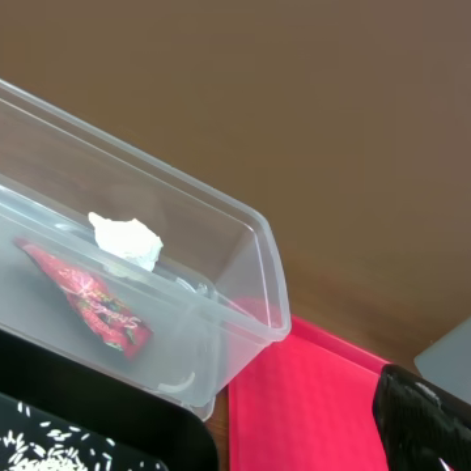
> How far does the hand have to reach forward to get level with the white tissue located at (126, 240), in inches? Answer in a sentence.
The forward offset of the white tissue located at (126, 240) from the gripper's fingertips along the tool axis is 10.5 in.
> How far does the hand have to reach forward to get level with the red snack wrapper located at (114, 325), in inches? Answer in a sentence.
The forward offset of the red snack wrapper located at (114, 325) from the gripper's fingertips along the tool axis is 6.2 in.
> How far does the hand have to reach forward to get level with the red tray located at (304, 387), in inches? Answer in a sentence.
The forward offset of the red tray located at (304, 387) from the gripper's fingertips along the tool axis is 8.8 in.
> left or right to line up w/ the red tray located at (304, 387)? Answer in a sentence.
The red tray located at (304, 387) lies to the gripper's right.
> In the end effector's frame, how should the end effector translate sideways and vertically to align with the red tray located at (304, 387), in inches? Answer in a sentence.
The gripper should go 4.8 in to the right and 9.0 in down.
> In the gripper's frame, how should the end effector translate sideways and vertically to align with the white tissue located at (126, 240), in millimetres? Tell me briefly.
You'd move 41 mm to the left and 96 mm down.
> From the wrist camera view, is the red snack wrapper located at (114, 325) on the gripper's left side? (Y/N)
Y.
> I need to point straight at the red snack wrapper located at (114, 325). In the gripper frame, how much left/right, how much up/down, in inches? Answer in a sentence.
Move the gripper 1.5 in to the left and 4.1 in down.
